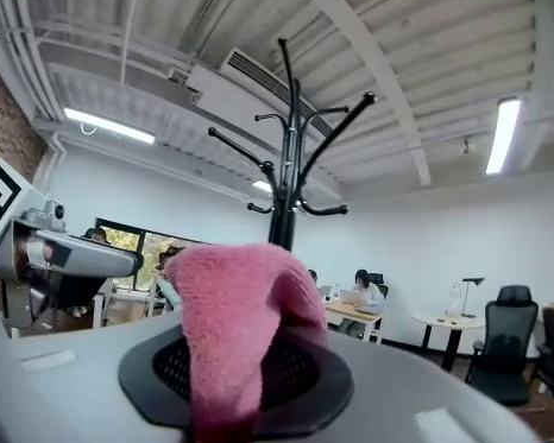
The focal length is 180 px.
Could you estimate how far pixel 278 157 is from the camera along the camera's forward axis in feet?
8.31

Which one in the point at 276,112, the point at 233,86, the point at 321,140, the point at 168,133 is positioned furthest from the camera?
the point at 168,133

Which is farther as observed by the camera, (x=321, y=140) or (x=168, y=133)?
(x=168, y=133)

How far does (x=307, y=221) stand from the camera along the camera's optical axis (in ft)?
14.36

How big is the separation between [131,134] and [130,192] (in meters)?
1.48

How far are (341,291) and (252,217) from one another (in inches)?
108.39

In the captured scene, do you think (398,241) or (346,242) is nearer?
(398,241)

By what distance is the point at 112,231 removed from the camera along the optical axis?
2.43m

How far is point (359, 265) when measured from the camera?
10.589 feet

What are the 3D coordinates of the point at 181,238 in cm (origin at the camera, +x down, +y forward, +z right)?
(34.7, 327.0, -190.2)

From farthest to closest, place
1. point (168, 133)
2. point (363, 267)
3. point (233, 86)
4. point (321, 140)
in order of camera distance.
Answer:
point (363, 267)
point (168, 133)
point (321, 140)
point (233, 86)

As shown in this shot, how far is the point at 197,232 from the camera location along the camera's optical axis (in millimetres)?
3506

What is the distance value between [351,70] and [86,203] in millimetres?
4143

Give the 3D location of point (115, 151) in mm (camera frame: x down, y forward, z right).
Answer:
(-1072, 1931, -2371)

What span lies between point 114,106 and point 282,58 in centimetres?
242.3

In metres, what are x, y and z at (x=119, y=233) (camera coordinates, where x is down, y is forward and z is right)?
(0.240, 2.518, -2.839)

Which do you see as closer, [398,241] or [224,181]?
[398,241]

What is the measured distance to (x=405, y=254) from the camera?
268.9 cm

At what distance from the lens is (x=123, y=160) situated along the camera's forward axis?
8.058 feet

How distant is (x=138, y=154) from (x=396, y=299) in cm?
468.7

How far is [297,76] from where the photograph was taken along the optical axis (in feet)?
4.95

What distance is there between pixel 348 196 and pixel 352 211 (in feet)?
1.12

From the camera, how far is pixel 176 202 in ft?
10.49
